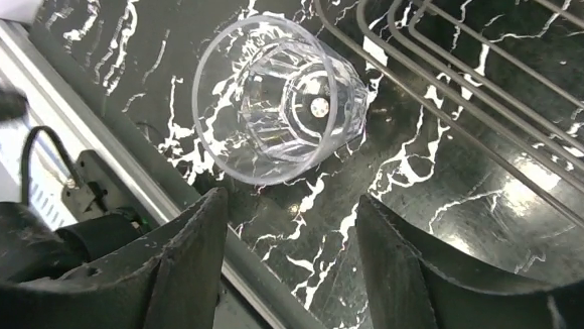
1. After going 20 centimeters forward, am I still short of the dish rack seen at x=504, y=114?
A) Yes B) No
B
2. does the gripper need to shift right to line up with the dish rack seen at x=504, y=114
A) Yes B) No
A
